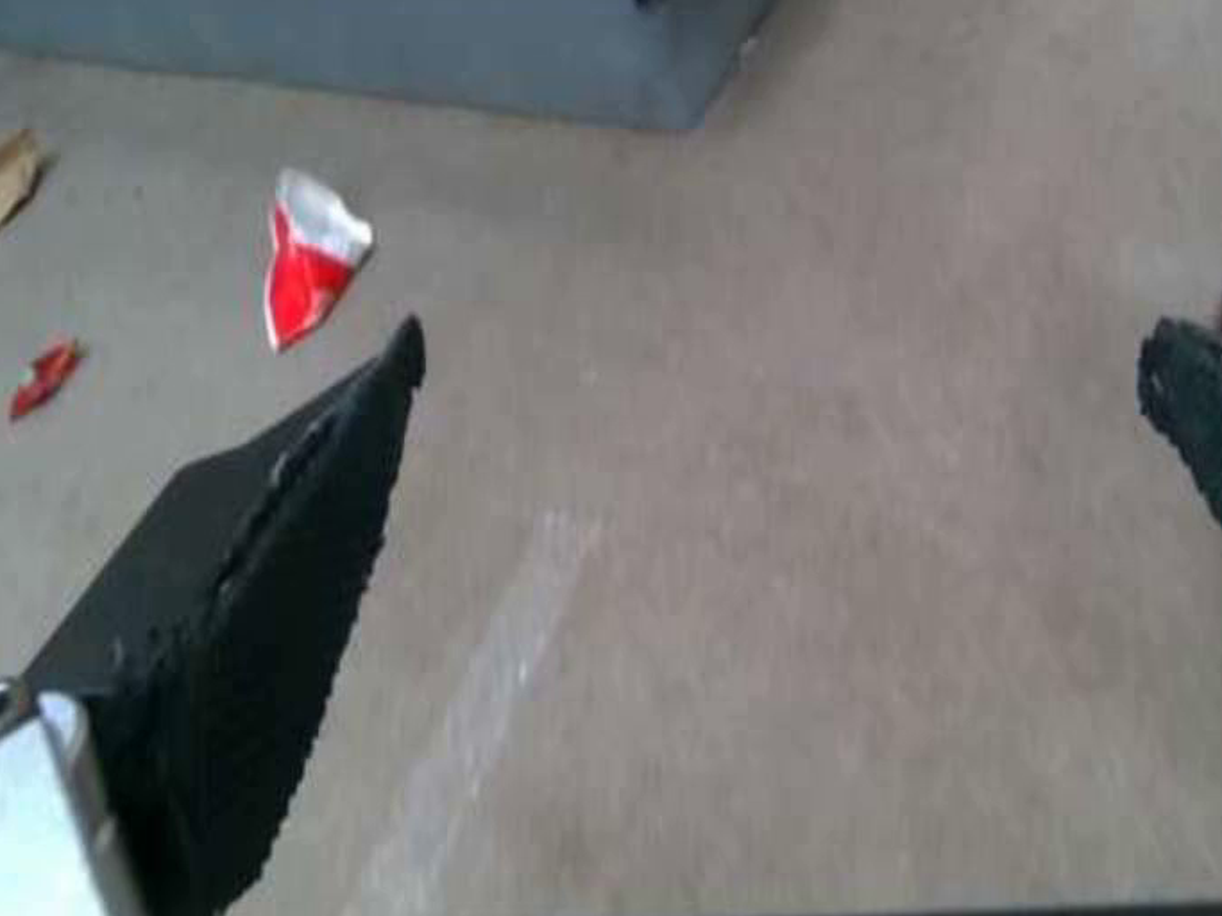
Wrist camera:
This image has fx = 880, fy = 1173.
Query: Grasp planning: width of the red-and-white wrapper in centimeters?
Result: The red-and-white wrapper: about 8.9 cm.
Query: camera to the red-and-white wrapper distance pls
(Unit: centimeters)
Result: Close to 83.1 cm.
